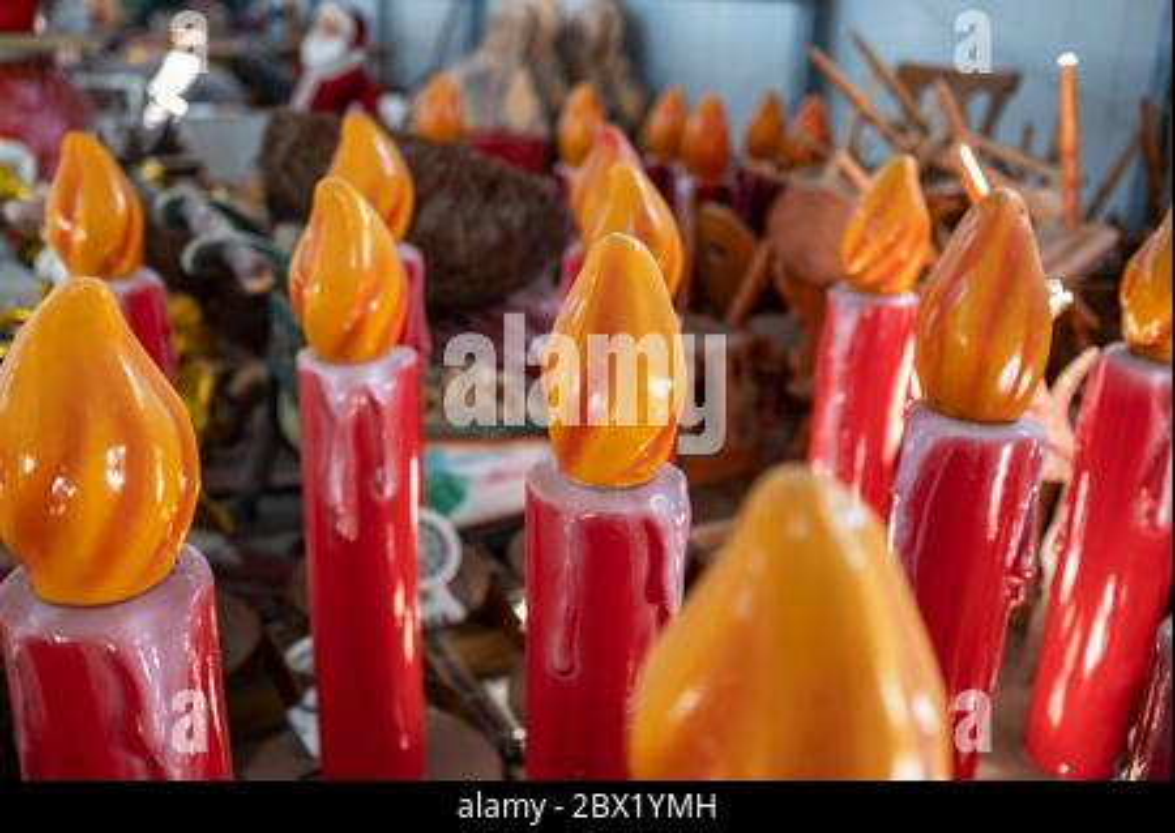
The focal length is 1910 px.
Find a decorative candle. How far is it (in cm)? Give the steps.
Pixel: (359, 487)
Edge pixels: (338, 178), (374, 774)
Size in the image = sqrt((374 - 338)^2 + (774 - 178)^2) = 597 px
Real size: about 33.5 cm
Depth = focal length * real size / size in the image = 1910 * 33.5 / 597 = 107.2 cm
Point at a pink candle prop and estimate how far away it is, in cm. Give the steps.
Pixel: (596, 612)
Edge pixels: (565, 776), (617, 489)
Size in the image = sqrt((617 - 565)^2 + (776 - 489)^2) = 292 px
Real size: about 13.4 cm
Depth = focal length * real size / size in the image = 1910 * 13.4 / 292 = 87.7 cm
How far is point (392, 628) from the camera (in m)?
1.105
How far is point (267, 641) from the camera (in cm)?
141.4
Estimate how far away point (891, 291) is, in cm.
119.4
